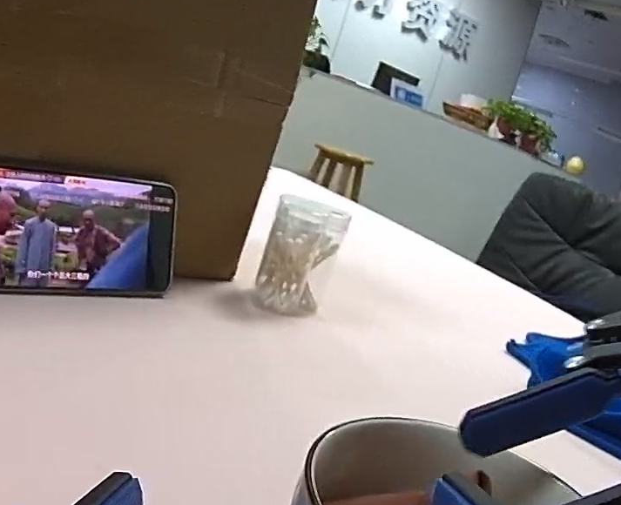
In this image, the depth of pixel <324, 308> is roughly 510 millimetres.
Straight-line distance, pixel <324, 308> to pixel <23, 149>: 259 millimetres.
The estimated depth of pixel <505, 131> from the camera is 3775 millimetres.
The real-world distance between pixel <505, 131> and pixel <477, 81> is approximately 1792 millimetres.
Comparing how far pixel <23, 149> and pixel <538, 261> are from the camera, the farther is pixel <538, 261>.
